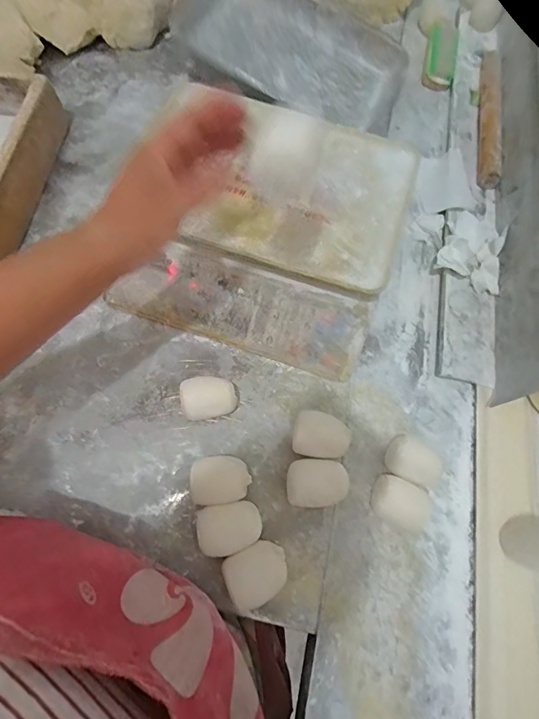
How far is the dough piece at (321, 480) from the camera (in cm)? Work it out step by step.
Endpoints: (286, 483), (349, 483)
Physical size: about 7.1 cm
Apparent size = 349 - 286 = 63 px
Focal length: about 380 px
Distance = focal length * physical size / apparent size = 380 * 7.1 / 63 = 42.8 cm
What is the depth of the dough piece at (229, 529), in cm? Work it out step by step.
Endpoints: (196, 529), (262, 529)
Physical size: about 7.0 cm
Apparent size = 262 - 196 = 66 px
Distance = focal length * physical size / apparent size = 380 * 7.0 / 66 = 40.3 cm
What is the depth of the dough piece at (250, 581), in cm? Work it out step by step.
Endpoints: (226, 588), (285, 556)
Physical size: about 6.9 cm
Apparent size = sqrt((285 - 226)^2 + (588 - 556)^2) = 67 px
Distance = focal length * physical size / apparent size = 380 * 6.9 / 67 = 39.1 cm
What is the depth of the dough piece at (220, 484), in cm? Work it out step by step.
Endpoints: (189, 481), (252, 481)
Physical size: about 6.9 cm
Apparent size = 252 - 189 = 63 px
Distance = focal length * physical size / apparent size = 380 * 6.9 / 63 = 41.6 cm
